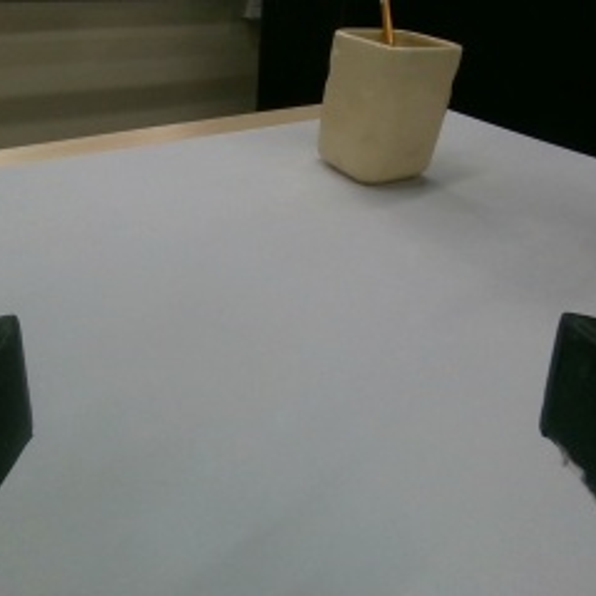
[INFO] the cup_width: 9.8 centimetres
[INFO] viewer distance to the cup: 41.4 centimetres
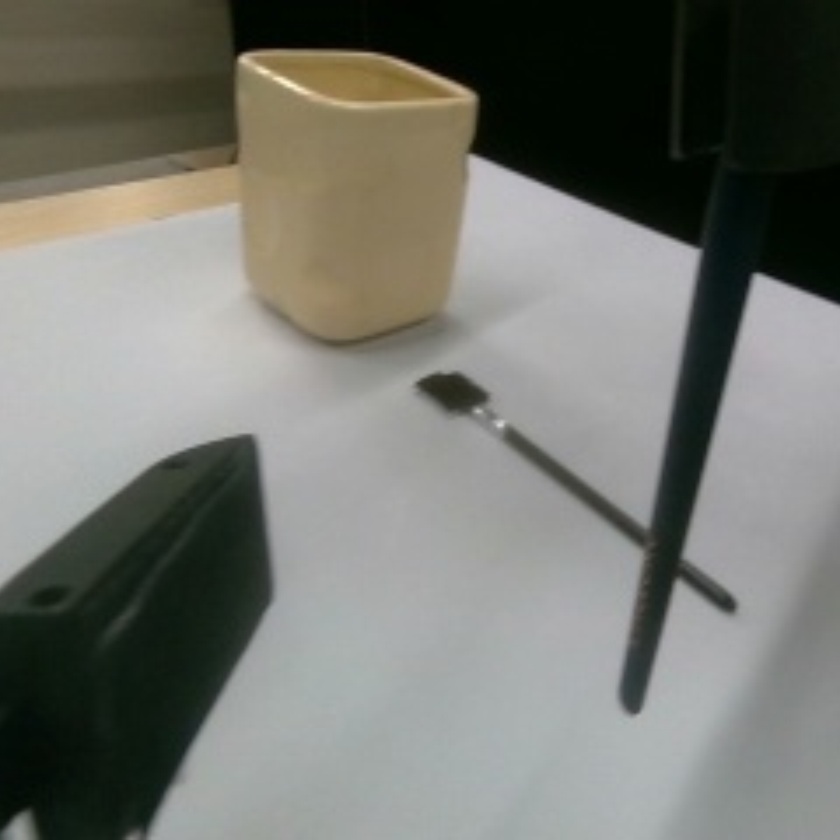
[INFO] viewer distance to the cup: 29.1 centimetres
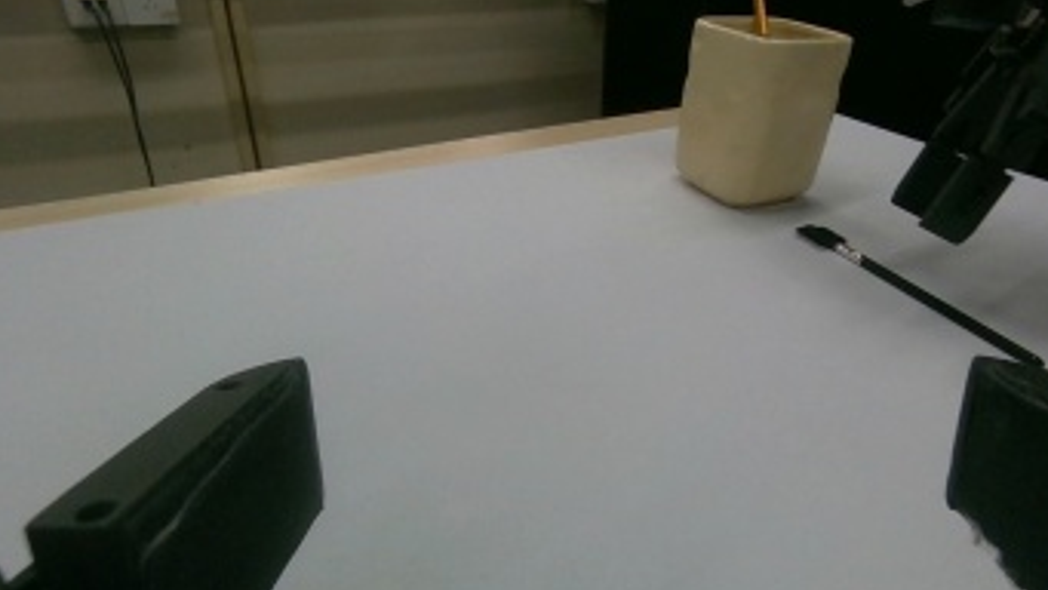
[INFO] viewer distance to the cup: 41.2 centimetres
